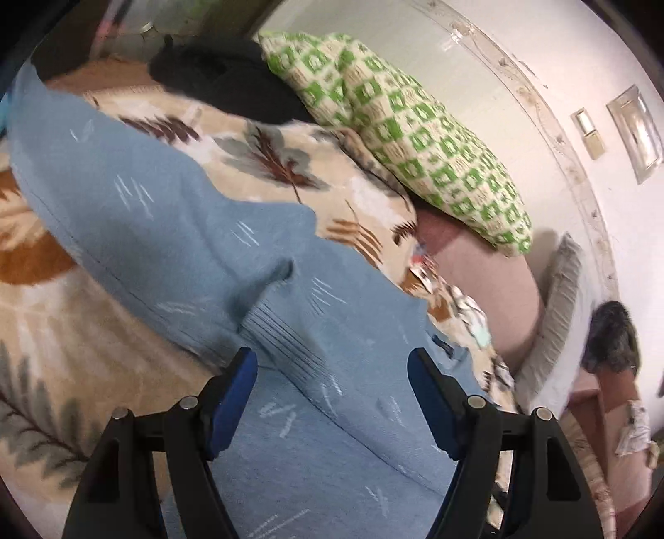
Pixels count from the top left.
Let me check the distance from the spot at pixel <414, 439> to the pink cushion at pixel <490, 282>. About 46.2 cm apart.
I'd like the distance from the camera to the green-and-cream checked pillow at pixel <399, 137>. Looks like 36.1 cm.
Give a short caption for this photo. Gripper over clothing on a bed
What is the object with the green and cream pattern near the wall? It is a pillow.
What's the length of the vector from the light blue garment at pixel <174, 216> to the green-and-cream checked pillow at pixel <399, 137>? roughly 35.9 cm
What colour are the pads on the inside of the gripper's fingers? The pads are dark blue.
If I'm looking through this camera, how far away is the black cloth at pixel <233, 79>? Roughly 25.5 cm from the viewpoint.
